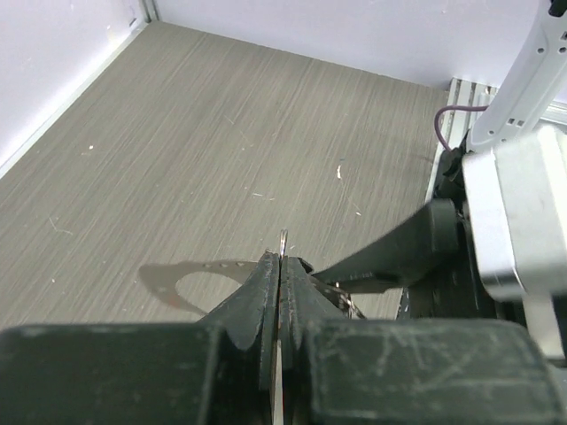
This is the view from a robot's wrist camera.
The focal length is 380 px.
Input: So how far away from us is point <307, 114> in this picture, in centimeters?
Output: ~75.4 centimeters.
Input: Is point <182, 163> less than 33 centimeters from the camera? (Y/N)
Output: N.
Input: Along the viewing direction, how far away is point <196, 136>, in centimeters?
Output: ~72.3 centimeters.
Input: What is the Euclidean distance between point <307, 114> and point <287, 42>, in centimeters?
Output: ~21.8 centimeters.
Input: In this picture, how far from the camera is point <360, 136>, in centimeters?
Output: ~72.1 centimeters.
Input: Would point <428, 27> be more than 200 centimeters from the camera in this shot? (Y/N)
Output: N.
